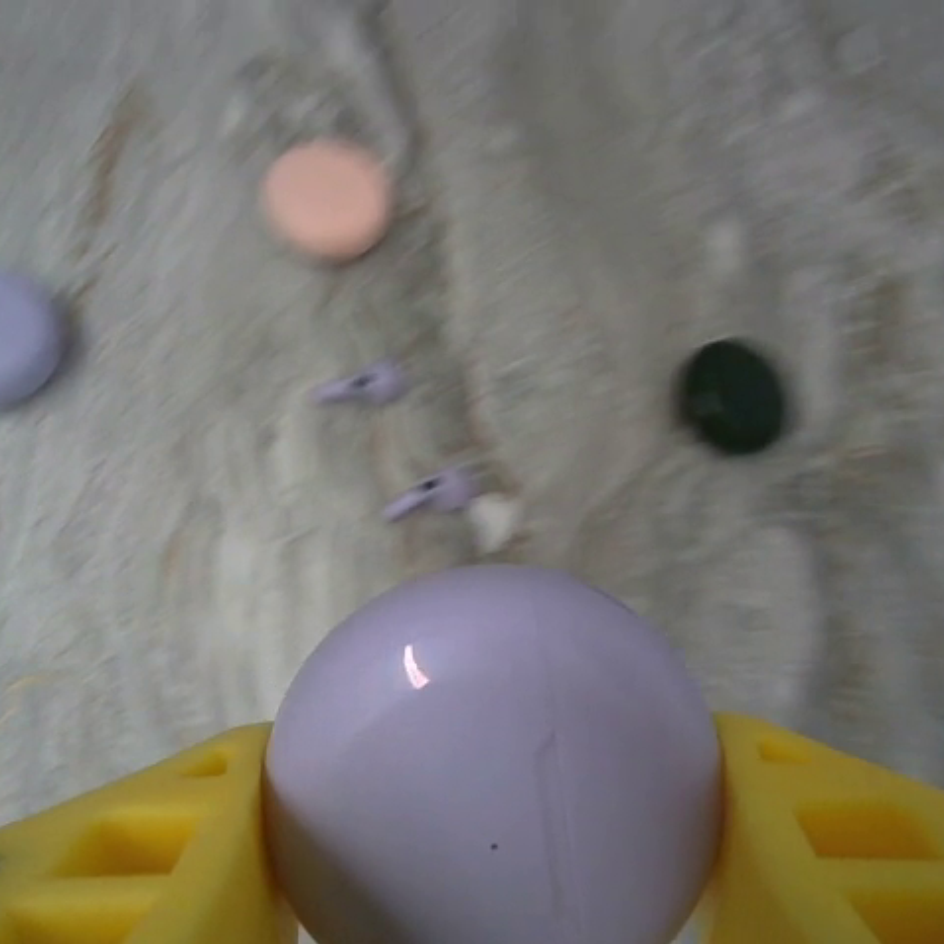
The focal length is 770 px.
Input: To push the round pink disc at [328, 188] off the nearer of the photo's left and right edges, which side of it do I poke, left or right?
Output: right
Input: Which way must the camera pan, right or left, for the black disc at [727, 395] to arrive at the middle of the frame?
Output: right
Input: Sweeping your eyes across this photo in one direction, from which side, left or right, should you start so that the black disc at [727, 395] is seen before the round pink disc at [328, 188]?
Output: right
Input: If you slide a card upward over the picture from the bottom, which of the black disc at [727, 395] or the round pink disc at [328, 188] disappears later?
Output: the round pink disc
